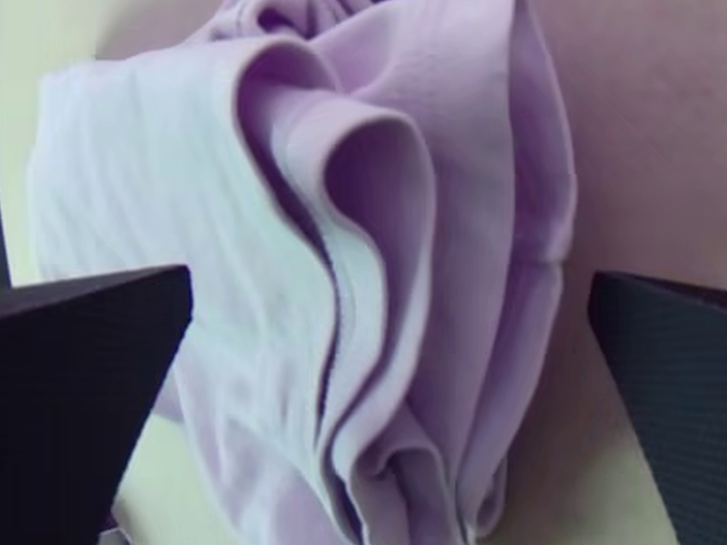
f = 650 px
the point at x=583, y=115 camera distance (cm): 13
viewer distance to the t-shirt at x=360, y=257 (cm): 11
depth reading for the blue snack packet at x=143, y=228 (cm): no blue snack packet visible
